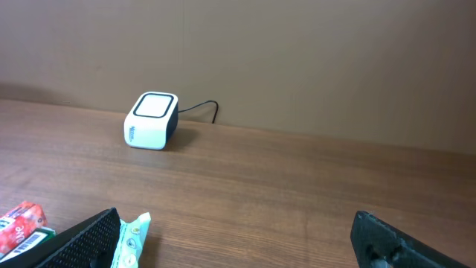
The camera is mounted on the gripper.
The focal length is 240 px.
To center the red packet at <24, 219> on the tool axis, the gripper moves 22.7cm left and 11.9cm down.
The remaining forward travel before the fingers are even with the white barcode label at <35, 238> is 11.1cm.
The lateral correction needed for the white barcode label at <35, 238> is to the left.
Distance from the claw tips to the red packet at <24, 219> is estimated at 28.4cm.
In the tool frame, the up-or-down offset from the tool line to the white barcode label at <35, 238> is 13.6cm down.
